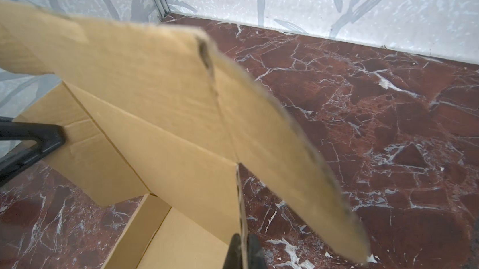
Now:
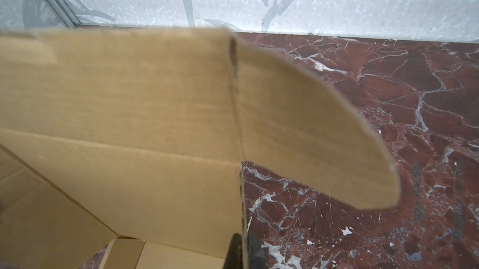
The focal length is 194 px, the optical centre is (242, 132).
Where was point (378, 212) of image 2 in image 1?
[414, 253]
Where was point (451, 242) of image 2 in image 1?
out of view
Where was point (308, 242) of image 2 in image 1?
[327, 254]
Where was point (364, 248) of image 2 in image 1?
out of view
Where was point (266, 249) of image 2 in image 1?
[283, 245]
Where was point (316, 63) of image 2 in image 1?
[382, 79]
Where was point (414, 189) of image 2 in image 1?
[469, 244]
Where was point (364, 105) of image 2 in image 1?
[430, 136]
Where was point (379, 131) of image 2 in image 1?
[441, 168]
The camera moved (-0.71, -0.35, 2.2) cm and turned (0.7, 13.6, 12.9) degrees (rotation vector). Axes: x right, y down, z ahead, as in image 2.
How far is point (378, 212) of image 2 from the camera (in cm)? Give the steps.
Match in image 1: (414, 253)
Lens distortion: small, but non-square pixels can throw off triangulation
Depth ≈ 26.0 cm
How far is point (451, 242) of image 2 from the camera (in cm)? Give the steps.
Match in image 1: out of view, so can't triangulate
Depth ≈ 23.7 cm
